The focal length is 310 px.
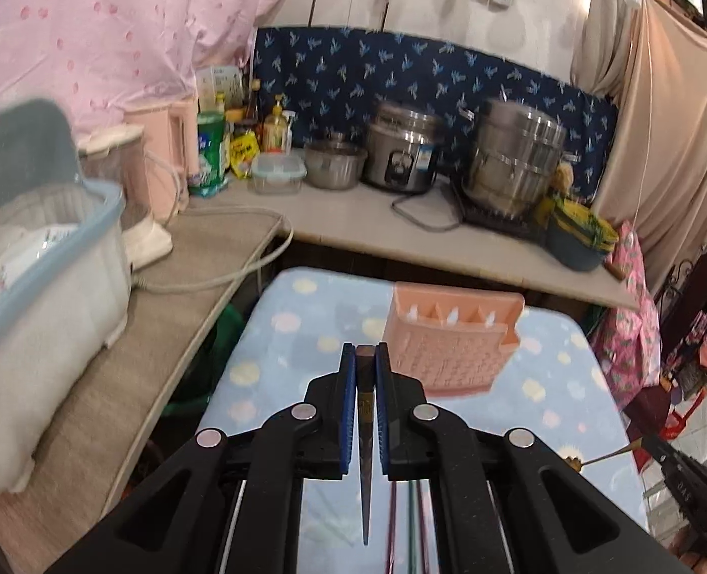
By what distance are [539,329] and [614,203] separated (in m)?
0.826

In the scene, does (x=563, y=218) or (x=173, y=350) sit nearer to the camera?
(x=173, y=350)

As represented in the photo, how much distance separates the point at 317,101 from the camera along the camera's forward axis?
40.10 inches

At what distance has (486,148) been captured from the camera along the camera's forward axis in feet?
2.369

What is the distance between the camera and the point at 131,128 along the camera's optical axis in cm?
36.6

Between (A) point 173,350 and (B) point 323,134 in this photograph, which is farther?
(B) point 323,134

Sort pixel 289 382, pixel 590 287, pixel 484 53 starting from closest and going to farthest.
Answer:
pixel 289 382 → pixel 590 287 → pixel 484 53

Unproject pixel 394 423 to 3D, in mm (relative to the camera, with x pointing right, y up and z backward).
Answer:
(10, -35, -74)

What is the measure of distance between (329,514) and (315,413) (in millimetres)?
297

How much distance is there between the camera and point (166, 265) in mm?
457

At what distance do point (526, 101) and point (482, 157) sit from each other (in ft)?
1.445

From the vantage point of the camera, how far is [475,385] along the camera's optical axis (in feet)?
1.361

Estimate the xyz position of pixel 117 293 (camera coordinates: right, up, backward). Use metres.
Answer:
(-0.282, -0.012, -0.291)

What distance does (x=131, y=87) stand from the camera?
45.0 cm

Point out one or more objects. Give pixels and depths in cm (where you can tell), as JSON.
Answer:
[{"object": "dark brown tapered chopstick", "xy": [365, 453], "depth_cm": 12.0}, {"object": "thin golden-tipped stick", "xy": [609, 453]}]

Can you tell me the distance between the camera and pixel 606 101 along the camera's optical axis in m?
0.746

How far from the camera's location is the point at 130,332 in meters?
0.341

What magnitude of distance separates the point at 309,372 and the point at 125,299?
10.69 inches
